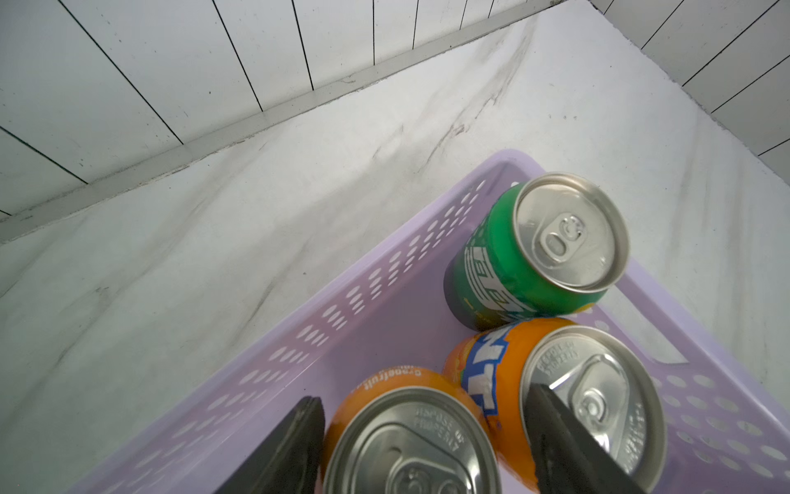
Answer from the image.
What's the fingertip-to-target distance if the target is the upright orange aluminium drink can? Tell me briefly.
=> Something like 1.4 cm.
